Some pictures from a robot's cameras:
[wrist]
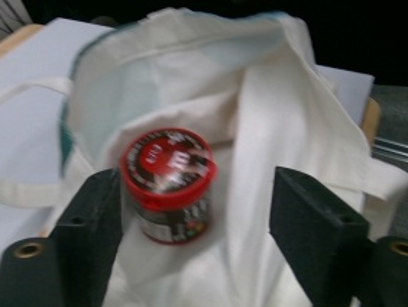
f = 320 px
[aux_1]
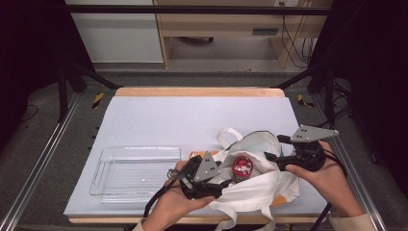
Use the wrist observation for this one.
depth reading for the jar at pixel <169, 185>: 8 inches
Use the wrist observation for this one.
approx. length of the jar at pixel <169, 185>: 4 inches
